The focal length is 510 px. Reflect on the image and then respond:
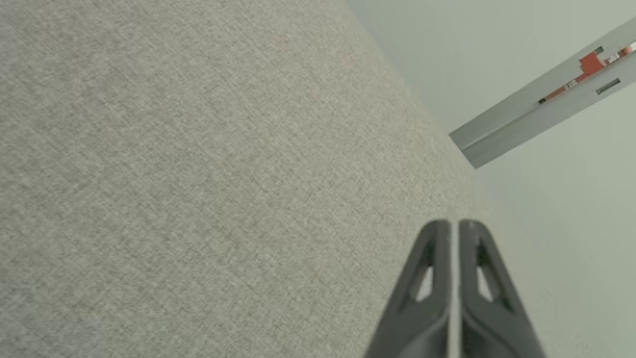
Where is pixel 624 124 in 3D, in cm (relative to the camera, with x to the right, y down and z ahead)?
(44.2, -8.4, 66.8)

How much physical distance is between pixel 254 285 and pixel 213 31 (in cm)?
13.7

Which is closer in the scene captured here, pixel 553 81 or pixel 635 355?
pixel 553 81

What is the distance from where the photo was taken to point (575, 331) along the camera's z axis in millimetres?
424

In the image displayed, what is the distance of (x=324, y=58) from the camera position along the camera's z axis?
0.343 m

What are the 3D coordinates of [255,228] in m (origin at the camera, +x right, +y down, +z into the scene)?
(-0.025, 0.021, 0.227)

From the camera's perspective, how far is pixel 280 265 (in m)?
0.225

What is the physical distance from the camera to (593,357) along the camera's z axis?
0.428m

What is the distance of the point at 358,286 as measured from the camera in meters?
0.250

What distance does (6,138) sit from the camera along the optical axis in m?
0.184

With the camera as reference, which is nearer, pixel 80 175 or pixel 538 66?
pixel 80 175

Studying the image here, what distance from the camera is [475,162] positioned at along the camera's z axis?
2.572 ft

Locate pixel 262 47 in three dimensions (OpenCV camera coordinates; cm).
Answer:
(-2.8, -7.3, 29.9)

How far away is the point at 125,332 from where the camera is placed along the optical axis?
175mm

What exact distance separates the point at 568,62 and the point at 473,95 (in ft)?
0.469

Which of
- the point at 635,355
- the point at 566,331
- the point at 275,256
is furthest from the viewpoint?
the point at 635,355

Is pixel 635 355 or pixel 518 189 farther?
pixel 635 355

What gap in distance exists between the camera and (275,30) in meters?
0.318

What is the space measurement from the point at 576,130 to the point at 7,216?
71.3 cm

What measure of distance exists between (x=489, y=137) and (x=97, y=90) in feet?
2.111

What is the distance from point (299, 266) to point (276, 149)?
0.063 meters

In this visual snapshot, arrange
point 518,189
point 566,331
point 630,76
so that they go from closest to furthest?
1. point 566,331
2. point 630,76
3. point 518,189

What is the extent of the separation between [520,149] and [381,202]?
52.8cm
